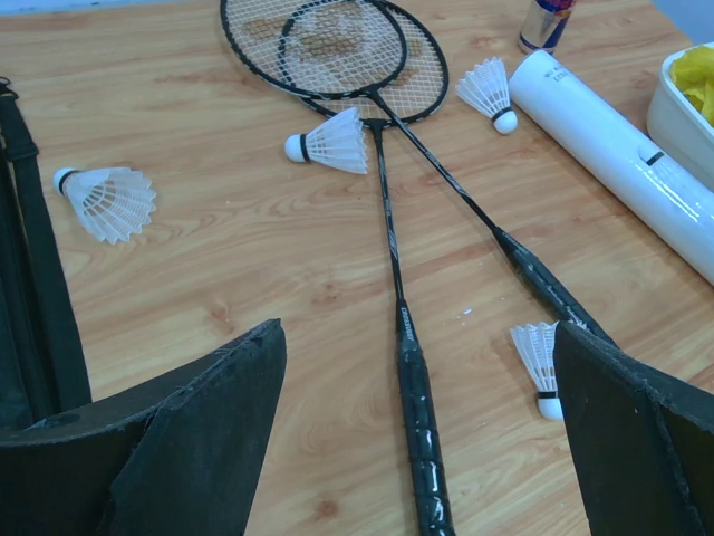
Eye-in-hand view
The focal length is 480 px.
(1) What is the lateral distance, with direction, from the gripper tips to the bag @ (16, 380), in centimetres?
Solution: 28.1 cm to the left.
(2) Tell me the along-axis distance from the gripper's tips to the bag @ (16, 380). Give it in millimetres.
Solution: 68 mm.
